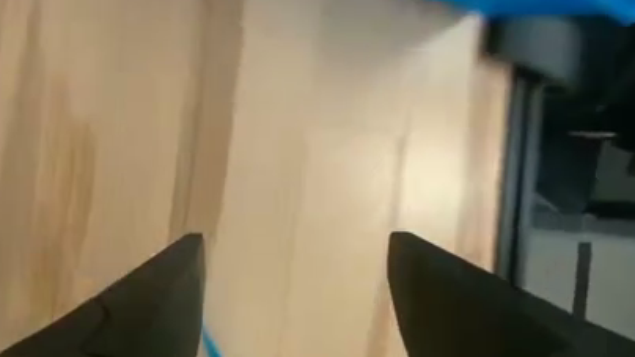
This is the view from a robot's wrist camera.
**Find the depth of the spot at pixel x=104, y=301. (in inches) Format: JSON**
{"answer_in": 2.7}

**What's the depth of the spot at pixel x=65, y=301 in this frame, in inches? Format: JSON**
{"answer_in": 5.3}

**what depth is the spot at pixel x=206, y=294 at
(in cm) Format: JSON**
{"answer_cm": 15.7}

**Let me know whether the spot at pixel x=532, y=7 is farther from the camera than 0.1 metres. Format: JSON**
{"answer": true}

